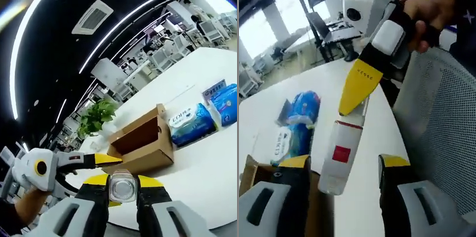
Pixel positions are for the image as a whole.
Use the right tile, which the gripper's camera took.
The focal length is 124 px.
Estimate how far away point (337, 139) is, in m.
0.109
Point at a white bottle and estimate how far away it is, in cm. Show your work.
Position in the image: (338, 157)
Endpoints: (330, 142), (356, 150)
Apparent size = sqrt((356 - 330)^2 + (150 - 142)^2) = 27 px
True size: about 2.5 cm
Depth = focal length * true size / apparent size = 124 * 2.5 / 27 = 11.5 cm
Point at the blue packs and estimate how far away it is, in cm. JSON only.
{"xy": [302, 110], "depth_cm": 39.8}
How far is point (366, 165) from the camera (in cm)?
26.0
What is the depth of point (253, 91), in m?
2.494
